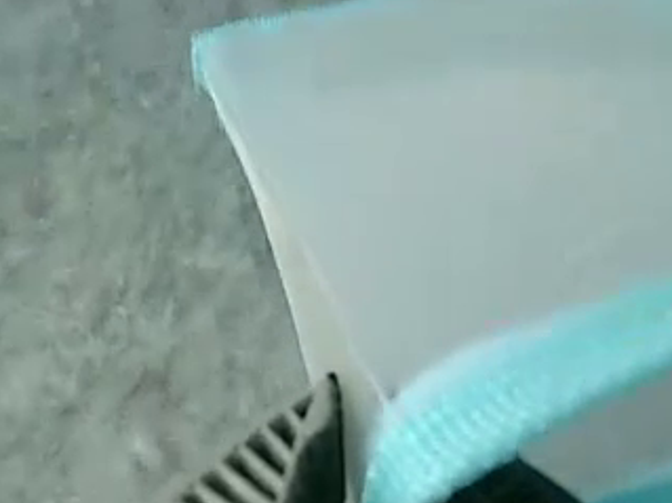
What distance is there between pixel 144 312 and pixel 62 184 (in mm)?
55

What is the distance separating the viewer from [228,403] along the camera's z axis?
0.224 m

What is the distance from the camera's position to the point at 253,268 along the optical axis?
24.5cm

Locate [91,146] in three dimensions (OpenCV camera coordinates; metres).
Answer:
(-0.070, -0.030, 0.283)

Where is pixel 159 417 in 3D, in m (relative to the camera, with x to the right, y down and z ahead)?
(-0.040, 0.038, 0.226)

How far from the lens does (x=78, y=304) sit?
0.251m

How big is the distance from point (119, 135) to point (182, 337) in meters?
0.075

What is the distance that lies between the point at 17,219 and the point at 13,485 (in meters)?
0.079

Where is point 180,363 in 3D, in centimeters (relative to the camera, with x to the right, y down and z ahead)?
(-3.7, 2.7, 23.4)

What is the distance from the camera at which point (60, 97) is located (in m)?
0.298

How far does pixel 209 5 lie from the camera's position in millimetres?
308

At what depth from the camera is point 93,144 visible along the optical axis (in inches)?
11.17

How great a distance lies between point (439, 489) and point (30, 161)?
0.707 feet

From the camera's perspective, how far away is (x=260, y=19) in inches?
11.56

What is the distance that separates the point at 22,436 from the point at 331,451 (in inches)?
5.32

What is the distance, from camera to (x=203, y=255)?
0.251 meters

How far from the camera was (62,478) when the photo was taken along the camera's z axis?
0.731 ft
